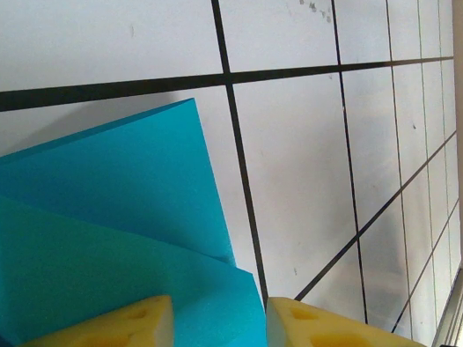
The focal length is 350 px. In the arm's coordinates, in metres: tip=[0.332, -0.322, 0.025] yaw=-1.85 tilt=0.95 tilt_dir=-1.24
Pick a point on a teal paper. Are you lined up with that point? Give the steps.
Teal paper: pixel (135, 173)
Going straight down, the gripper lands at: (202, 309)
Gap right in the image ≈ -0.021 m
Gap up in the image ≈ 0.038 m
Image right, in the arm's axes = (cos(yaw), sin(yaw)) = (cos(-1.85), sin(-1.85)) = (-0.276, -0.961)
Image up, in the arm's axes = (-sin(yaw), cos(yaw)) = (0.961, -0.276)
Move = gap right × image right + gap up × image up = -0.021 × (-0.276, -0.961) + 0.038 × (0.961, -0.276) = (0.042, 0.010) m
New position = tip + move = (0.332, -0.322) + (0.042, 0.010) = (0.374, -0.312) m
Length of the move = √(0.042² + 0.010²) = 0.043 m
Lined up (within 0.02 m)? 0.043 ≥ 0.02, so no
